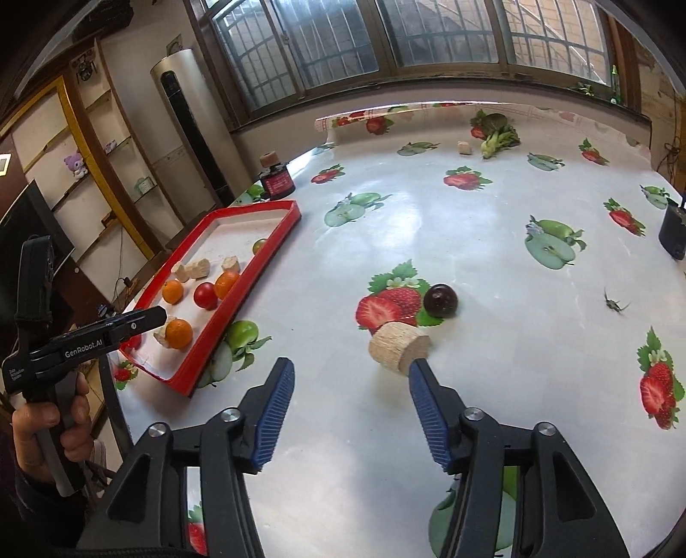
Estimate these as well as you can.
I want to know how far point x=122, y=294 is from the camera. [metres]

1.478 m.

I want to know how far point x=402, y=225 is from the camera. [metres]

0.304 m.

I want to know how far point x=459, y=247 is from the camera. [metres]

0.254 m.

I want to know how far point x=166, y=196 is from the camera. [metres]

1.596 m.

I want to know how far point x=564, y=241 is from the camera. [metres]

0.217 m.

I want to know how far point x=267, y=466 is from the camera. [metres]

0.158 m.

